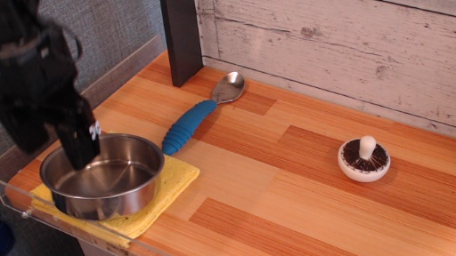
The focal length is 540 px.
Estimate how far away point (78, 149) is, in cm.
41.6
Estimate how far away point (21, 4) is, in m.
0.358
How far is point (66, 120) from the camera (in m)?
0.407
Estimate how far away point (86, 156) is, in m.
0.440
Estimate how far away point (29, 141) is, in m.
0.454
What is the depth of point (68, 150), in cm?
41.9
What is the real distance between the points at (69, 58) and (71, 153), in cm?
7.3
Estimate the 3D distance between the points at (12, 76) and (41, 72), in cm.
1.9
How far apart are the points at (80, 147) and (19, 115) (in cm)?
6.4
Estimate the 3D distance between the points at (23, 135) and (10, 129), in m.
0.012
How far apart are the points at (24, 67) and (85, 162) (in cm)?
9.1
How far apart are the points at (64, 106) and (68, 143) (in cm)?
3.1
